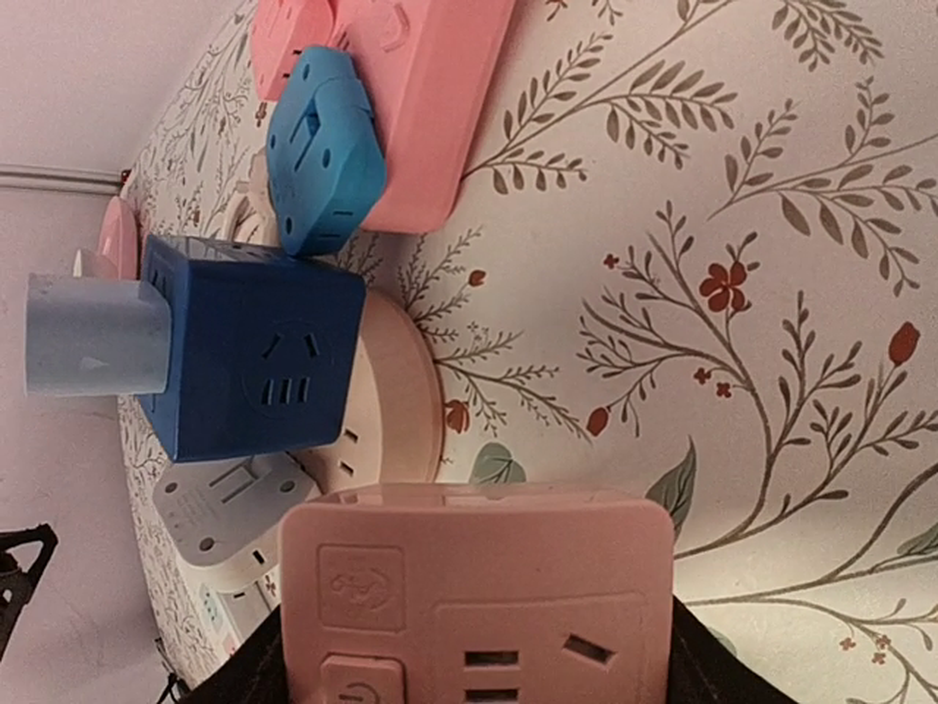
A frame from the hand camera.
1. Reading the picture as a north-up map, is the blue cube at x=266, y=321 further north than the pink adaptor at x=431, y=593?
yes
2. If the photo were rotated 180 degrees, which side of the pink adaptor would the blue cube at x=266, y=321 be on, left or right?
right
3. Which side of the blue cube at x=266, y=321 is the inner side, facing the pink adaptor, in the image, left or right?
right
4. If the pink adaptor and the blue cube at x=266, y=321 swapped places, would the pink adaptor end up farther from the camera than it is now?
yes
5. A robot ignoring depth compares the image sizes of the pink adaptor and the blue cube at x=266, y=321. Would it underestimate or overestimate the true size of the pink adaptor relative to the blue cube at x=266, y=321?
overestimate
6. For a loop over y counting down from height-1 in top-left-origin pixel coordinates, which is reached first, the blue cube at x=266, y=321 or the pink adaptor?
the pink adaptor
